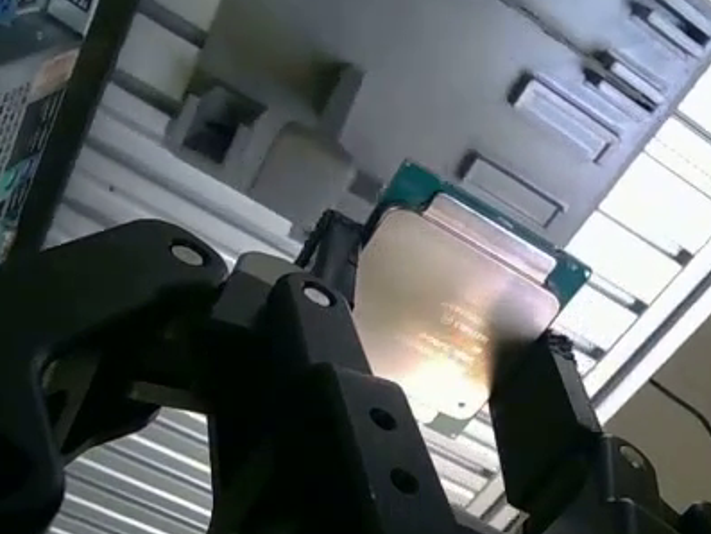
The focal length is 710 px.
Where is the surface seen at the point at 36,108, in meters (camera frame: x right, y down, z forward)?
(-0.145, -0.071, 0.343)

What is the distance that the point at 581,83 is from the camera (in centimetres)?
35.7

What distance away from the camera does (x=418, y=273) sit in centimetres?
14.0

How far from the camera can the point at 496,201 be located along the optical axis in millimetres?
376

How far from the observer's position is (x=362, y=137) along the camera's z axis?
0.379 metres

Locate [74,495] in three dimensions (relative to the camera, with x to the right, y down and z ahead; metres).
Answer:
(-0.203, 0.166, 0.517)

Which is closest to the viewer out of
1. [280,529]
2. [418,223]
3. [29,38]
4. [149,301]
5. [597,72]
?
[280,529]

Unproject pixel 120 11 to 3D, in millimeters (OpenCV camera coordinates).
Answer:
(-108, -118, 351)

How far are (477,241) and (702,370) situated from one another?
1.388m

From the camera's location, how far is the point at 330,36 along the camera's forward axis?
359 mm

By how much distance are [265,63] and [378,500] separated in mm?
326

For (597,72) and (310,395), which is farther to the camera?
(597,72)

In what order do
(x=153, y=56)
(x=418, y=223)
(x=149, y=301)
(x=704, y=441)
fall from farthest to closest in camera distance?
(x=704, y=441)
(x=153, y=56)
(x=418, y=223)
(x=149, y=301)

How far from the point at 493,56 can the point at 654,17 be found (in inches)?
3.02

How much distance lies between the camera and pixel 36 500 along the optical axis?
62 mm

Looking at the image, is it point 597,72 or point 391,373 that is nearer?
point 391,373

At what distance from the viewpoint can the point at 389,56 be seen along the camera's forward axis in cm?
36.1

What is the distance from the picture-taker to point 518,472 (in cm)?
13.2

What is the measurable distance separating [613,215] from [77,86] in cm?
28.8

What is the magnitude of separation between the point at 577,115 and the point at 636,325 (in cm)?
14.3

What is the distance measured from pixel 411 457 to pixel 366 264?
64 mm

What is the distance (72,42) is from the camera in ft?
1.136

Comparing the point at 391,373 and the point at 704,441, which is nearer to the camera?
the point at 391,373
